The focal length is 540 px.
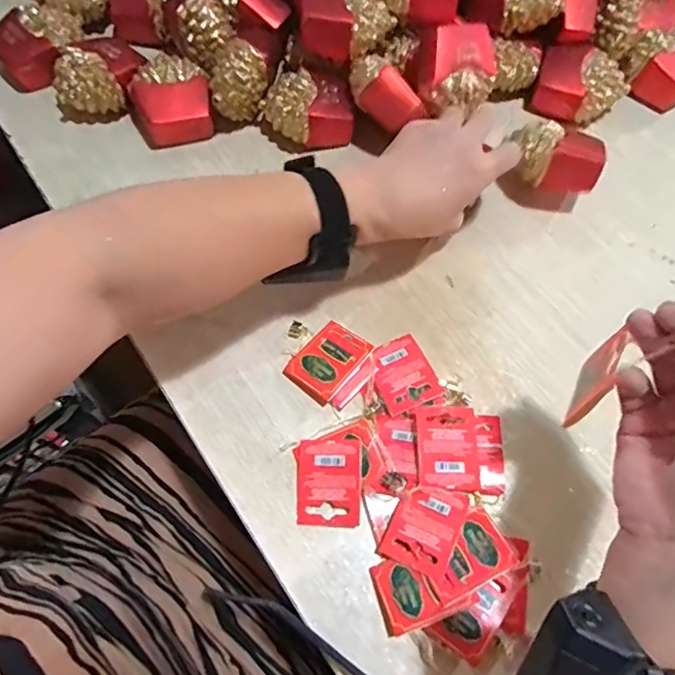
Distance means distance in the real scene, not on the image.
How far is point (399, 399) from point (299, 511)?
0.111m

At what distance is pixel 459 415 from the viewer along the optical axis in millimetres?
407

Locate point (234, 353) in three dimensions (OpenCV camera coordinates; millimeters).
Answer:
(-83, 13, 437)

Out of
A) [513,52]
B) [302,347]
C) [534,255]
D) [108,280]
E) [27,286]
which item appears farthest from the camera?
[513,52]

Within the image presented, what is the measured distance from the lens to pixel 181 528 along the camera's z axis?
52.7 centimetres

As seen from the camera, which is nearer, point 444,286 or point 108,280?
point 108,280

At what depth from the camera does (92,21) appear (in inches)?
22.22

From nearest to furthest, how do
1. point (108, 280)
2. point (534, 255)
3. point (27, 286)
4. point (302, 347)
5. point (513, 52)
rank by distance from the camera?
point (27, 286) → point (108, 280) → point (302, 347) → point (534, 255) → point (513, 52)

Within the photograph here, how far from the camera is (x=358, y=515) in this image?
0.382 m

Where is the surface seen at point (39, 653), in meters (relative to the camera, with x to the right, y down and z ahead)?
(-0.129, 0.137, 0.236)

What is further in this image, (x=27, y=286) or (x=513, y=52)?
(x=513, y=52)

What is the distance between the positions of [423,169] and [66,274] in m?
0.253

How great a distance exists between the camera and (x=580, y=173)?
1.546 ft

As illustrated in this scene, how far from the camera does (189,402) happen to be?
0.416 m

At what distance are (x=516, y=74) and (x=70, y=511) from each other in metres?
0.593

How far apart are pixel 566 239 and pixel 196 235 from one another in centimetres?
34.2

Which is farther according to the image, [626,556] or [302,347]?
[302,347]

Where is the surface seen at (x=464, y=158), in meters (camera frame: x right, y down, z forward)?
(0.096, -0.135, 0.410)

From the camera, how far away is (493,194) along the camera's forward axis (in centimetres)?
51.1

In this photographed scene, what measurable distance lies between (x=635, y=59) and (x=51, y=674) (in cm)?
68.0

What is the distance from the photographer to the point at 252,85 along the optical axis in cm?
49.2

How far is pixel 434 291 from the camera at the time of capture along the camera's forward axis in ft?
1.533

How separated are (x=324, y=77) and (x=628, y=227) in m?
0.314
